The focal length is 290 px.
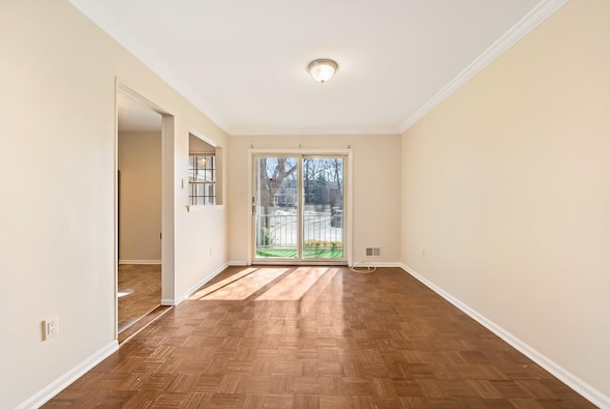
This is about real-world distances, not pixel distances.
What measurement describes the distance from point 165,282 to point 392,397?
8.30 feet

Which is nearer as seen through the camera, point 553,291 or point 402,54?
point 553,291

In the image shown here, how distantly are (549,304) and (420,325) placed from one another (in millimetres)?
1043

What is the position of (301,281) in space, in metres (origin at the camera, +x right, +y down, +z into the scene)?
(-0.05, 1.10, 4.16)

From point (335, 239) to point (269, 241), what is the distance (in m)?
1.21

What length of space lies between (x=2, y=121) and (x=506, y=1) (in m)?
2.93

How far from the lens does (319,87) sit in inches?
128

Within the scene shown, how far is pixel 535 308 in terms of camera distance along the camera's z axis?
6.57ft

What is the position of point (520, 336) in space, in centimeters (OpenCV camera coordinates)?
(162, 99, 215)

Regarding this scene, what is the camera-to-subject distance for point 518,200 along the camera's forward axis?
2171 mm

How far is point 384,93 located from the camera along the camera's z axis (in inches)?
135

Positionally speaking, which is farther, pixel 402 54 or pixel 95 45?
pixel 402 54

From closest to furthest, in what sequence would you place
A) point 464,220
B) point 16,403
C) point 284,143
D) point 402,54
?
point 16,403 → point 402,54 → point 464,220 → point 284,143

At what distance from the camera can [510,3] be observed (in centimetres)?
185

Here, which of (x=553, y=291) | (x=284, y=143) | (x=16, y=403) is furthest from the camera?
(x=284, y=143)

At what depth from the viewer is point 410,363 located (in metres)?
2.01

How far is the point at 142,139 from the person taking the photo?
5.29 m

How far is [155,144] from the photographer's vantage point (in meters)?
5.28

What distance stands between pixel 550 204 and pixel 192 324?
2.99 meters

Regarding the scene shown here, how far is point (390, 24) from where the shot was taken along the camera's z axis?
2.08 meters

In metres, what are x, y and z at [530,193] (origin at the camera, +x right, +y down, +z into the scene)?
(1.62, -0.08, 2.05)

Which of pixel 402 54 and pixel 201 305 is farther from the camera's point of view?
pixel 201 305

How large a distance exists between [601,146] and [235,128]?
15.0ft
